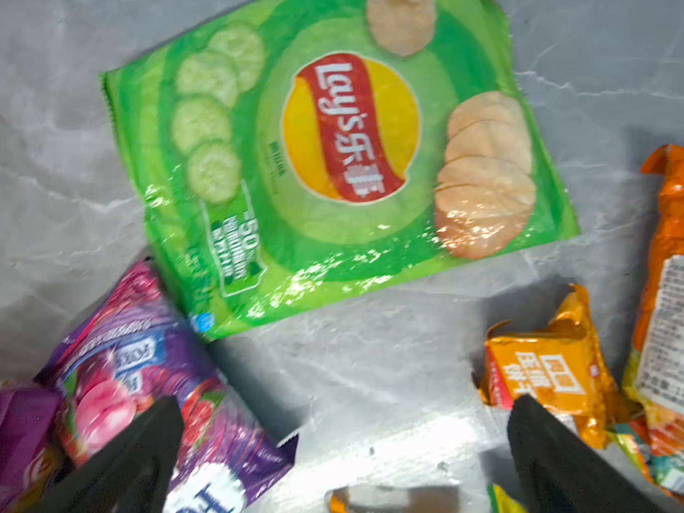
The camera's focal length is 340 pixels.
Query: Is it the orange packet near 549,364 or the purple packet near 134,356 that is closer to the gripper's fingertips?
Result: The orange packet.
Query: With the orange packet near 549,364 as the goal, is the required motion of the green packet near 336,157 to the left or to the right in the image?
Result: Right.
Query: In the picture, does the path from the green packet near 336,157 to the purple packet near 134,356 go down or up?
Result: Down.
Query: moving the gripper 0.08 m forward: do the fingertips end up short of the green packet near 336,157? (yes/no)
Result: Yes.
